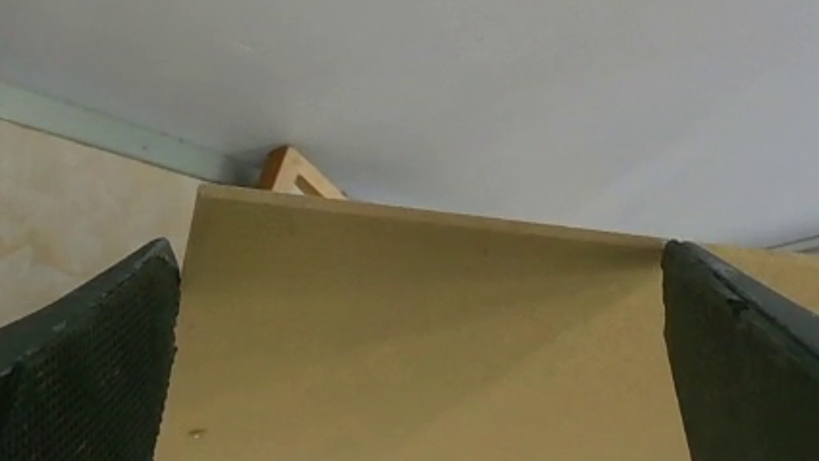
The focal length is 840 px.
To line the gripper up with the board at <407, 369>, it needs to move 0.2 in to the left.
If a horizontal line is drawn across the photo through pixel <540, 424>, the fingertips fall above it.
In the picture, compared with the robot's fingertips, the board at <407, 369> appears lower.
